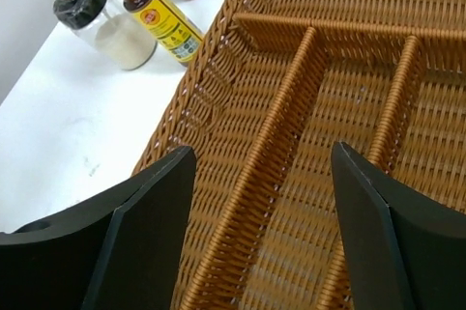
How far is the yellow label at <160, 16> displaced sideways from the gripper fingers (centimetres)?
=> 10.7 cm left, approximately.
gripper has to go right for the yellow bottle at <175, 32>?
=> no
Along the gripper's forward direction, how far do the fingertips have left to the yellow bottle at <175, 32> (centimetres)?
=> 23.1 cm along the approach axis.
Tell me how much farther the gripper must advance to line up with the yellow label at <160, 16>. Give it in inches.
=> Approximately 9.0 in.
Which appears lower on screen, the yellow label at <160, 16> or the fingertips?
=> The fingertips are lower in the picture.
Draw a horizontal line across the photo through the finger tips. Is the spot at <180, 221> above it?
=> No.
